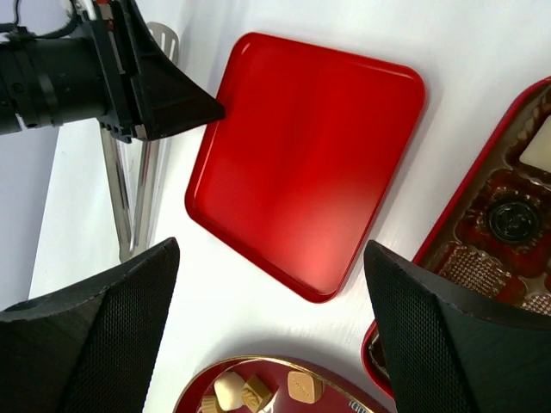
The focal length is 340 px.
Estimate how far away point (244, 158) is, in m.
0.317
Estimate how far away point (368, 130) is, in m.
0.249
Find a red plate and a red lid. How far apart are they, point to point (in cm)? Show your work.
Red plate: at (269, 373), depth ≈ 29.8 cm
Red lid: at (294, 172), depth ≈ 28.6 cm
Difference in the image plane ≈ 17.9 cm
Depth difference = 29.8 − 28.6 = 1.2 cm
Straight-line distance = √(difference in the image plane² + depth difference²) = √(17.9² + 1.2²) = 17.9 cm
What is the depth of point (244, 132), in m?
0.318
